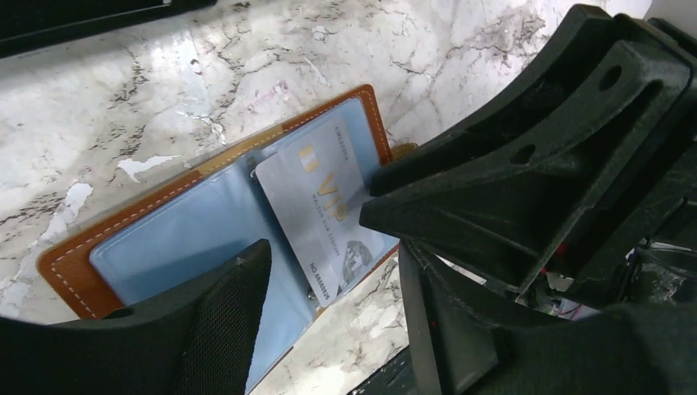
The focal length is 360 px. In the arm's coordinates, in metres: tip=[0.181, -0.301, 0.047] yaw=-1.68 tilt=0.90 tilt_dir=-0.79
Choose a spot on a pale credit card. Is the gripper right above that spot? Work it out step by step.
Pale credit card: at (311, 178)
Spot straight below the gripper: (303, 232)
Error right in the image: about 0.004 m
Error up in the image: about 0.025 m
Image right, in the arm's axes = (cos(yaw), sin(yaw)) = (cos(-1.68), sin(-1.68)) = (-0.109, -0.994)
Image up, in the arm's axes = (-sin(yaw), cos(yaw)) = (0.994, -0.109)
Move = error right * image right + error up * image up = 0.004 * (-0.109, -0.994) + 0.025 * (0.994, -0.109) = (0.024, -0.007) m
Goal = tip + move = (0.181, -0.301) + (0.024, -0.007) = (0.205, -0.308) m
Distance to move = sqrt(0.024^2 + (-0.007)^2) = 0.025 m
Lined up (within 0.02 m)? 0.025 >= 0.02, so no
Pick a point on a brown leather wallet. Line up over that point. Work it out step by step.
Brown leather wallet: at (66, 269)
Spot straight below the gripper: (303, 232)
Error right in the image: about -0.089 m
Error up in the image: about 0.004 m
Image right, in the arm's axes = (cos(yaw), sin(yaw)) = (cos(-1.68), sin(-1.68)) = (-0.109, -0.994)
Image up, in the arm's axes = (-sin(yaw), cos(yaw)) = (0.994, -0.109)
Move = error right * image right + error up * image up = -0.089 * (-0.109, -0.994) + 0.004 * (0.994, -0.109) = (0.014, 0.088) m
Goal = tip + move = (0.181, -0.301) + (0.014, 0.088) = (0.195, -0.213) m
Distance to move = sqrt(0.014^2 + 0.088^2) = 0.089 m
Lined up to begin with (within 0.02 m)? 0.089 >= 0.02, so no
